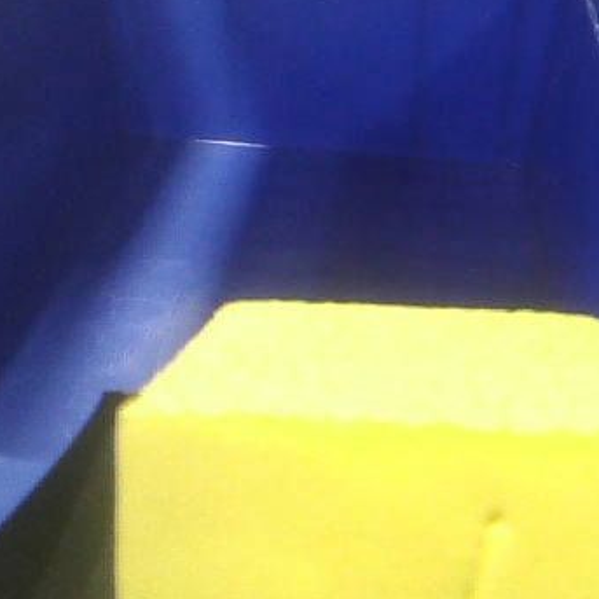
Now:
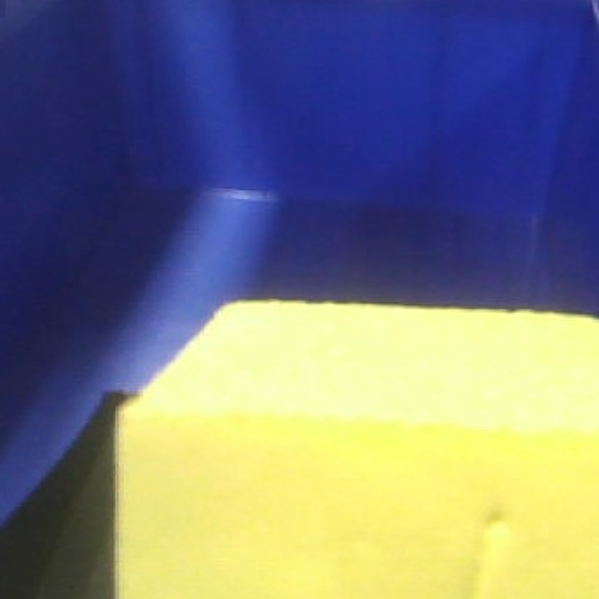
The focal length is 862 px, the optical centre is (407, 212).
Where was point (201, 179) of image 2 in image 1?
[191, 128]
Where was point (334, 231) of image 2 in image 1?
[321, 177]
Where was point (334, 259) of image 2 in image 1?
[321, 203]
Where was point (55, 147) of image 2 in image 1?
[48, 91]
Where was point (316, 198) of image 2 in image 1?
[304, 147]
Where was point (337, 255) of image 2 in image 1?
[324, 200]
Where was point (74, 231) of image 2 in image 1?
[68, 174]
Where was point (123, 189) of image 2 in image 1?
[114, 137]
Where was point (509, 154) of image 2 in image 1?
[490, 102]
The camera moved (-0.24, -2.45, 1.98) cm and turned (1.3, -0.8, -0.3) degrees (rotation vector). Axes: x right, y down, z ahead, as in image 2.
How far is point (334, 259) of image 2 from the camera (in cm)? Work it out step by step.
Same point in image 1: (321, 203)
Lens distortion: small
With the camera's turn undone = (321, 203) rotated by (-1.3, 0.8, 0.3) degrees = (333, 222)
Parallax in y = 222 - 259 = -37 px
Pixels from centre = 222 - 212 = 10 px
Depth = (focal length * move down - pixels from centre * move ahead) / parallax = (862 * (-2.45) - 10 * 1.98) / (-37) = (-2111.9 - 19.8) / (-37) = -2131.7 / (-37) = 57.6 cm
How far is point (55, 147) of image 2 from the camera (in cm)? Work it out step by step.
Same point in image 1: (48, 91)
Lens distortion: small
With the camera's turn undone = (48, 91) rotated by (-1.3, 0.8, 0.3) degrees = (64, 110)
Parallax in y = 110 - 147 = -37 px
Pixels from centre = 110 - 212 = -102 px
Depth = (focal length * move down - pixels from centre * move ahead) / parallax = (862 * (-2.45) - (-102) * 1.98) / (-37) = (-2111.9 - (-201.96)) / (-37) = -1909.94 / (-37) = 51.6 cm
